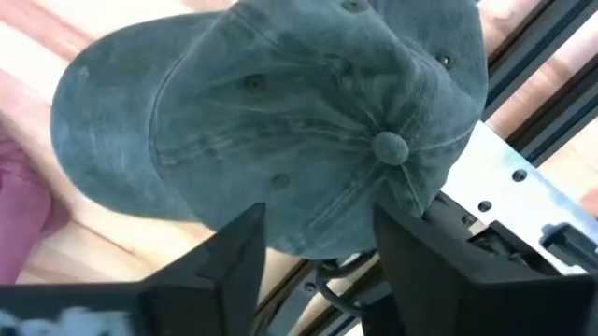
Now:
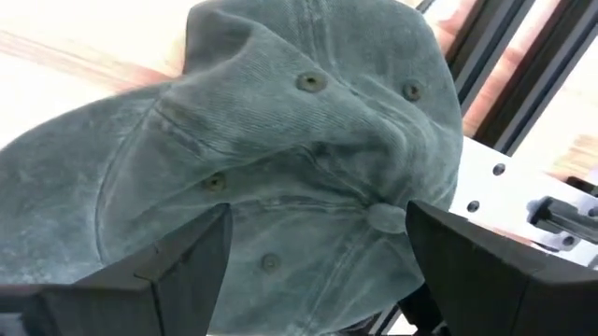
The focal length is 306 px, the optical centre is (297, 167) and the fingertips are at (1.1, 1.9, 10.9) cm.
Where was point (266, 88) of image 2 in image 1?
[318, 1]
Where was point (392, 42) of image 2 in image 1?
[439, 13]
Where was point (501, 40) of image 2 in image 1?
[546, 48]
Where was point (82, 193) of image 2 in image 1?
[151, 80]
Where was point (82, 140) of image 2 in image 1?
[162, 40]
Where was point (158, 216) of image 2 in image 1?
[202, 104]
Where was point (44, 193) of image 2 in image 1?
[122, 72]
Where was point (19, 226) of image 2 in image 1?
[98, 94]
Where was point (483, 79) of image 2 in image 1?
[520, 82]
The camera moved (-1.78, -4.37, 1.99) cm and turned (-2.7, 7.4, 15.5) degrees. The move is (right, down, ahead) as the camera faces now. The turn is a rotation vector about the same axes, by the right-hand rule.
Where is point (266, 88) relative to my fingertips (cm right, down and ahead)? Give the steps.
Match in image 1: (318, 1)
Lens distortion: small
Without the rotation = (318, 1) rotated by (2.7, -7.4, -15.5) degrees = (230, -14)
Shift in y = -14 − 88 = -102 px
Pixels from centre = -14 − 167 = -181 px
Depth = (focal length × move down − pixels from centre × move ahead) ÷ shift = (306 × (-4.37) − (-181) × 1.99) ÷ (-102) = (-1337.22 − (-360.19)) ÷ (-102) = -977.03 ÷ (-102) = 9.6 cm
Right of the camera = (x − centre x) × depth ÷ focal length = (266 − 297) × 9.6 ÷ 306 = -1.0 cm
Down from the camera = (y − centre y) × depth ÷ focal length = (88 − 167) × 9.6 ÷ 306 = -2.5 cm
From the fingertips = (right, down, depth) − fingertips = (-1.0, -2.5, 9.6) − (1.1, 1.9, 10.9) = (-2.1, -4.4, -1.3) cm
Between the fingers? no
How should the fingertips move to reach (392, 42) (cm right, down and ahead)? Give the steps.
Match in image 1: (439, 13)
Lens distortion: small
Without the rotation = (439, 13) rotated by (2.7, -7.4, -15.5) degrees = (350, -26)
Shift in y = -26 − 42 = -68 px
Pixels from centre = -26 − 167 = -193 px
Depth = (focal length × move down − pixels from centre × move ahead) ÷ shift = (306 × (-4.37) − (-193) × 1.99) ÷ (-68) = (-1337.22 − (-384.07)) ÷ (-68) = -953.15 ÷ (-68) = 14.0 cm
Right of the camera = (x − centre x) × depth ÷ focal length = (392 − 297) × 14.0 ÷ 306 = 4.3 cm
Down from the camera = (y − centre y) × depth ÷ focal length = (42 − 167) × 14.0 ÷ 306 = -5.7 cm
From the fingertips = (right, down, depth) − fingertips = (4.3, -5.7, 14.0) − (1.1, 1.9, 10.9) = (3.2, -7.6, 3.1) cm
Between the fingers? no
